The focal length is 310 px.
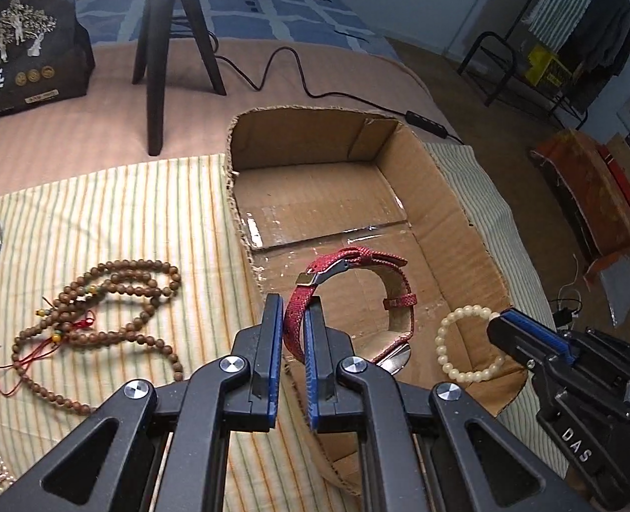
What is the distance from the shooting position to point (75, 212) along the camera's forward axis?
0.621 feet

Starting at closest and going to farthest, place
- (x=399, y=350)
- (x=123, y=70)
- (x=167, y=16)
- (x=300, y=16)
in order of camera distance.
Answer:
(x=399, y=350) < (x=167, y=16) < (x=123, y=70) < (x=300, y=16)

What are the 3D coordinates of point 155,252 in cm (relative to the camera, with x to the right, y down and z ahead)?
(-11.5, -0.1, 20.2)

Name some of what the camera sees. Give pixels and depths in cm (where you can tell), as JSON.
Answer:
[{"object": "red watch", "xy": [354, 280], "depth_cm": 23.8}, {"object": "brown bead necklace", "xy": [109, 310]}, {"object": "open cardboard box", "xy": [423, 198], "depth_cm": 26.5}, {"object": "dark printed bag", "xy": [9, 56]}, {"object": "tripod", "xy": [158, 35], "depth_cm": 17.9}]

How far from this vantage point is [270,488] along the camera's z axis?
156 millimetres

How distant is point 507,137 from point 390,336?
165.3 centimetres

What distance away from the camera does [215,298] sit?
202 mm

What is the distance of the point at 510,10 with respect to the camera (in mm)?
1246

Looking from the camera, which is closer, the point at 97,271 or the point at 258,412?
the point at 258,412

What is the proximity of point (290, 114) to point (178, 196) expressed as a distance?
0.111 m

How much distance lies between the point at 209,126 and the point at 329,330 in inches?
10.28

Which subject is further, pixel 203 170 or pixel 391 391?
pixel 203 170

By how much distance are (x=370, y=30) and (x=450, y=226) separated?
61.7 cm

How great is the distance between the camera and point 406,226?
0.282 metres

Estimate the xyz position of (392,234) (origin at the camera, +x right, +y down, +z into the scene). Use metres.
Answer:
(0.070, -0.019, 0.272)

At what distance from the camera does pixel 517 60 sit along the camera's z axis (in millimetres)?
1142

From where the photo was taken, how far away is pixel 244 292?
211 mm

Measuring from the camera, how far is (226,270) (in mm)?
214
